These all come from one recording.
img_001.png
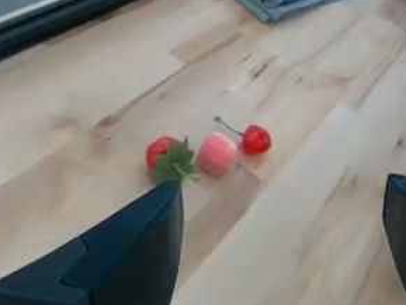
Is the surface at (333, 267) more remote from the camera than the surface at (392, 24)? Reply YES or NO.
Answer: NO
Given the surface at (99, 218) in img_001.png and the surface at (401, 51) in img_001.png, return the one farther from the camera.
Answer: Given the surface at (99, 218) in img_001.png and the surface at (401, 51) in img_001.png, the farther one from the lens is the surface at (401, 51) in img_001.png.
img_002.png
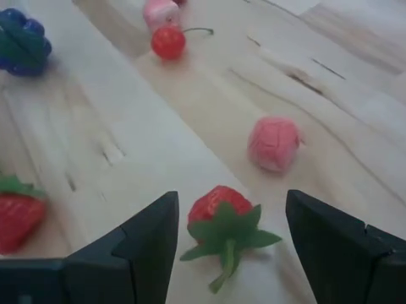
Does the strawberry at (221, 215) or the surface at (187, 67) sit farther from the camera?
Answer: Between the strawberry at (221, 215) and the surface at (187, 67), the one lying at greater depth is the surface at (187, 67).
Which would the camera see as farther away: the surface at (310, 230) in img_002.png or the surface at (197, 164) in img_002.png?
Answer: Out of the surface at (310, 230) in img_002.png and the surface at (197, 164) in img_002.png, the one further from the camera is the surface at (197, 164) in img_002.png.
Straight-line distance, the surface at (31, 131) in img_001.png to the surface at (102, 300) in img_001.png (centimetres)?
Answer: distance from the surface at (31, 131) in img_001.png to the surface at (102, 300) in img_001.png is roughly 30.1 cm
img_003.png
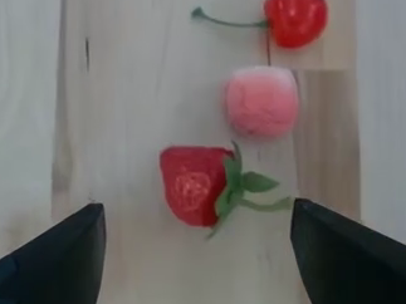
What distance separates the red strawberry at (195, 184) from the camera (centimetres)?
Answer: In camera coordinates, the red strawberry at (195, 184) has a depth of 14.6 cm.
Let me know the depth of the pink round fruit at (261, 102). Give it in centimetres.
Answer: Looking through the camera, the pink round fruit at (261, 102) is about 15.7 cm away.
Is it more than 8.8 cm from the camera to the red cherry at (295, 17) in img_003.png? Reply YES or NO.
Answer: YES
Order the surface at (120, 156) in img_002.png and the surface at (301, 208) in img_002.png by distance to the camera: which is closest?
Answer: Weighing the surface at (120, 156) in img_002.png against the surface at (301, 208) in img_002.png for camera distance, the nearer is the surface at (301, 208) in img_002.png.
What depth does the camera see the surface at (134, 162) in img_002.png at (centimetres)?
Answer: Along the camera's viewing axis, the surface at (134, 162) in img_002.png is 17.3 cm out.
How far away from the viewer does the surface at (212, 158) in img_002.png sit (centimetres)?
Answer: From the lens, the surface at (212, 158) in img_002.png is about 16.6 cm away.
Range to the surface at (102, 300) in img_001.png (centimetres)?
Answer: The range from the camera to the surface at (102, 300) in img_001.png is 6.4 cm.
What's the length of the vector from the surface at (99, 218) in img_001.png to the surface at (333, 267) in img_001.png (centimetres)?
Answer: Between the surface at (99, 218) in img_001.png and the surface at (333, 267) in img_001.png, the distance is 17.1 cm.
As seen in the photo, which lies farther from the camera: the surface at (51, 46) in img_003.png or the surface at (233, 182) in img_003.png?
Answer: Between the surface at (51, 46) in img_003.png and the surface at (233, 182) in img_003.png, the more distant from the lens is the surface at (51, 46) in img_003.png.
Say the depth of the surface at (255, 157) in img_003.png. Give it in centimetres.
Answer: The surface at (255, 157) in img_003.png has a depth from the camera of 17.7 cm.
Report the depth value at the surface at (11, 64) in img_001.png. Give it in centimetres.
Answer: Looking through the camera, the surface at (11, 64) in img_001.png is about 37.5 cm away.
